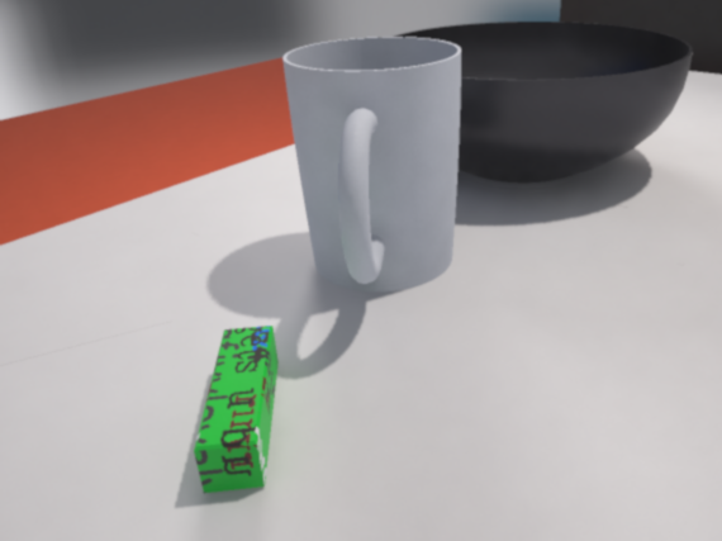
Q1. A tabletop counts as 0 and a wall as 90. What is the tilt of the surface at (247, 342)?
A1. 0 degrees

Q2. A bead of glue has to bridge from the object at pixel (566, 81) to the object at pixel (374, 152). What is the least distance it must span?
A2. 2.4 cm

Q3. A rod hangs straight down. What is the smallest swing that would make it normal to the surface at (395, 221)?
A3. 87 degrees

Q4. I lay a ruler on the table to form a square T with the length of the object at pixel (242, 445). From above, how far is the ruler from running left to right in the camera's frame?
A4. 1 degree

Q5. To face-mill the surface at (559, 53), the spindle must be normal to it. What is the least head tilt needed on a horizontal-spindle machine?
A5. 13 degrees

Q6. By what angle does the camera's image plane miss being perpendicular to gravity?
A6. 61 degrees

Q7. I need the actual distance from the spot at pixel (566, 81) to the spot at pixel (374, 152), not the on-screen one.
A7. 11.2 cm

